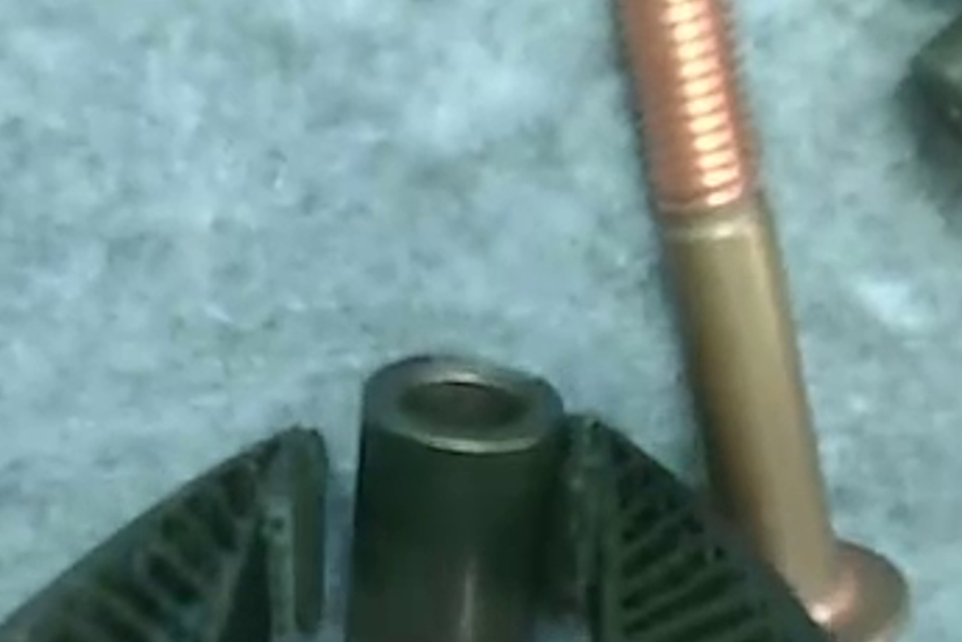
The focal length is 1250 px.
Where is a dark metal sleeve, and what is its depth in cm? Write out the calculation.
Position in the image: (461, 436)
Endpoints: (355, 558), (547, 571)
Apparent span = √((547 - 355)² + (571 - 558)²) = 192 px
Actual span ≈ 1.7 cm
Distance from the camera = focal length × actual span / apparent span = 1250 × 1.7 / 192 = 11.1 cm
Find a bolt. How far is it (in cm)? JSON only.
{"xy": [729, 283], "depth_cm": 10.1}
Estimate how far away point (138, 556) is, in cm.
10.2
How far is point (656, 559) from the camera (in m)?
0.10
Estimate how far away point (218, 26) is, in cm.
10.5
